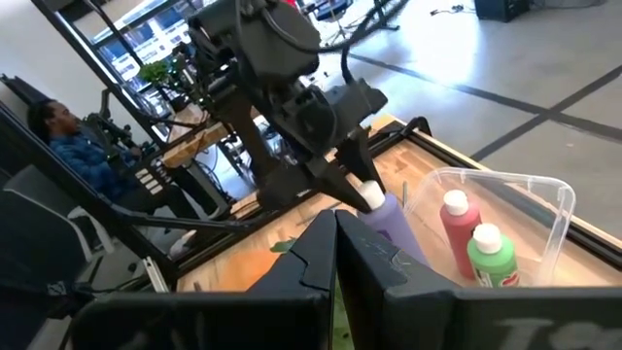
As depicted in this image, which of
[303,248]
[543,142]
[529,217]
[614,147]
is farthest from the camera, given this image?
[543,142]

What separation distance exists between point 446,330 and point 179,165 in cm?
192.0

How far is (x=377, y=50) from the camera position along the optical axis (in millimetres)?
4115

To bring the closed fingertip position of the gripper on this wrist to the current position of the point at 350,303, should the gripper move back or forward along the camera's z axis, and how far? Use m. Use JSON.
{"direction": "back", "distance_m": 0.023}

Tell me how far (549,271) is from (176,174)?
1.899 meters

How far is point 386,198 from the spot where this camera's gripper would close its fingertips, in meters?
0.258

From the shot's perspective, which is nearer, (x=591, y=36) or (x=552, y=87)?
(x=552, y=87)

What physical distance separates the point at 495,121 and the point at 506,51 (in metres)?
1.035

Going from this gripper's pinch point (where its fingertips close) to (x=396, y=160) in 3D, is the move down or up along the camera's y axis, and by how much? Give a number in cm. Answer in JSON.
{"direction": "up", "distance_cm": 4.9}

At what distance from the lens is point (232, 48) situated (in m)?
0.298

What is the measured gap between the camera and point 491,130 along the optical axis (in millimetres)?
2036

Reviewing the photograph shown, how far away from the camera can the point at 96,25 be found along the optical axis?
4460mm

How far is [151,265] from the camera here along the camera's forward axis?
79.5 cm

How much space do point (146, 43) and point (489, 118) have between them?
165.35 inches

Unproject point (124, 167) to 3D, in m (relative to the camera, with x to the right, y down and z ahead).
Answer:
(-1.081, -0.029, 1.834)

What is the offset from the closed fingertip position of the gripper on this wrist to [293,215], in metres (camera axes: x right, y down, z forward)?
(-0.053, 0.094, 0.725)

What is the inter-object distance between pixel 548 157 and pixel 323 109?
1.880 meters

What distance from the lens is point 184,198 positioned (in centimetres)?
198.7

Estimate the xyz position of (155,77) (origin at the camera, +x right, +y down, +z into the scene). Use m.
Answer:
(-1.148, -0.715, 2.345)

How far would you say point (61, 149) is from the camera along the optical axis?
1837 mm

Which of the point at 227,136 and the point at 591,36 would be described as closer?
the point at 227,136

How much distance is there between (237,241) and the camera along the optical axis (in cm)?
85.2

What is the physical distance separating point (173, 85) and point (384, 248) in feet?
8.629

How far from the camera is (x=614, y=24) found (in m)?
2.294

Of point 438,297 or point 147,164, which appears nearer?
point 438,297

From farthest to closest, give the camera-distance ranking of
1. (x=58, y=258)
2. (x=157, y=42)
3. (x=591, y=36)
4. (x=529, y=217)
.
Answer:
(x=157, y=42) → (x=58, y=258) → (x=591, y=36) → (x=529, y=217)

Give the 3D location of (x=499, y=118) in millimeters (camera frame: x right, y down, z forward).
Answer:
(1276, -367, 2100)
